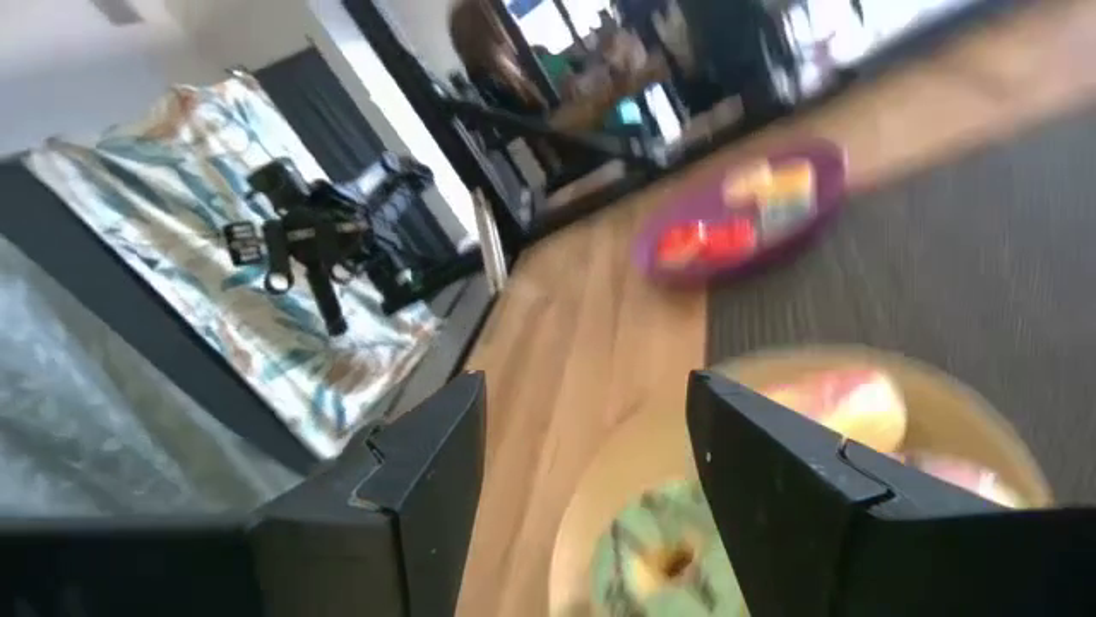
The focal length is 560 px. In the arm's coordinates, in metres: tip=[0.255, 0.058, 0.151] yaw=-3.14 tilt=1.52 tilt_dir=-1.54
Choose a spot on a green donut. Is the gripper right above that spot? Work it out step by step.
Green donut: at (660, 549)
Spot straight below the gripper: below the image
Gap right in the image ≈ -0.044 m
Gap up in the image ≈ 0.084 m
Image right, in the arm's axes = (cos(yaw), sin(yaw)) = (cos(-3.14), sin(-3.14)) = (-1.000, -0.002)
Image up, in the arm's axes = (-sin(yaw), cos(yaw)) = (0.002, -1.000)
Move = gap right · image right + gap up · image up = -0.044 · (-1.000, -0.002) + 0.084 · (0.002, -1.000) = (0.044, -0.084) m
Target = tip + move = (0.255, 0.058) + (0.044, -0.084) = (0.299, -0.026) m
Distance to move = √(0.044² + (-0.084)²) = 0.095 m
Lined up (within 0.02 m)? 0.095 ≥ 0.02, so no
